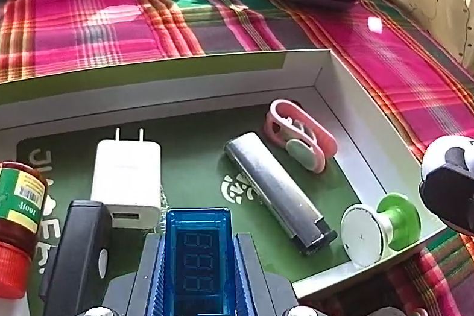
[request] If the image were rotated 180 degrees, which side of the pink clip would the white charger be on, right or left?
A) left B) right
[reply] B)
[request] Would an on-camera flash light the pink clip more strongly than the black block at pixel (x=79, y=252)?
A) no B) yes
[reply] A)
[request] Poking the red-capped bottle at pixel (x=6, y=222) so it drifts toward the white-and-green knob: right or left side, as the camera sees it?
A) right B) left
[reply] B)
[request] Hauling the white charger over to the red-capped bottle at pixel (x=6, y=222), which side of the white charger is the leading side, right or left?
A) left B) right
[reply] A)
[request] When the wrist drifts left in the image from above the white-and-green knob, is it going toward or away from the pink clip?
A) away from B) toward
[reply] B)
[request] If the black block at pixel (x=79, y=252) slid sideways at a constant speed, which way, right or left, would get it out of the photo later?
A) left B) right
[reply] B)
